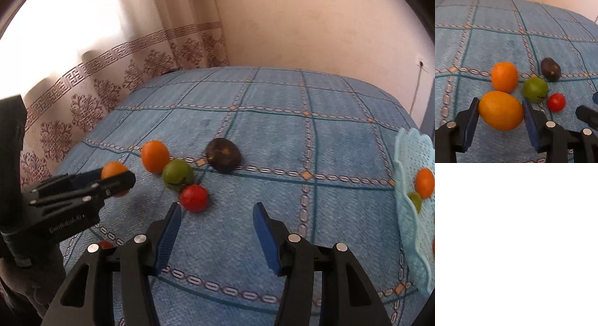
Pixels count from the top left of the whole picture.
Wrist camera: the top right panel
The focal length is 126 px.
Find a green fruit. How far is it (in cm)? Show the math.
Pixel: (535, 89)
Edge pixels: (525, 80), (545, 98)
Span in pixels = sqrt((545 - 525)**2 + (98 - 80)**2) = 27 px
Physical span ~ 3.6 cm
Distance from the camera = focal length * physical span / span in pixels = 126 * 3.6 / 27 = 16.8 cm
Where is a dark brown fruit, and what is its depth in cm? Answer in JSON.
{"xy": [551, 69], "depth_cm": 18.6}
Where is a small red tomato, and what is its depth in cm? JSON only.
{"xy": [556, 102], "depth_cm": 15.2}
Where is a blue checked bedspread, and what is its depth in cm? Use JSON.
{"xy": [441, 48], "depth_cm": 20.6}
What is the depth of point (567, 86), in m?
0.196
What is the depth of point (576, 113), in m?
0.122
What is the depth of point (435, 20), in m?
0.265
